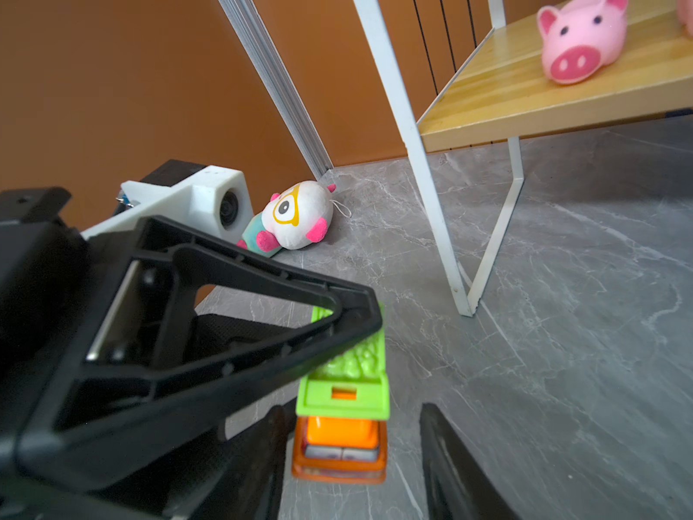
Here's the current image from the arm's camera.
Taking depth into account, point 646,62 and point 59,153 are 0.63 meters apart.
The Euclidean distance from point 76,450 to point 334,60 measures 0.63 meters.
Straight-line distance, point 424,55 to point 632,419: 0.49 meters.
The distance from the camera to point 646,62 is 0.12 meters.
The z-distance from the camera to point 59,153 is 0.43 meters.
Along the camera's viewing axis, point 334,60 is 0.55 meters out.
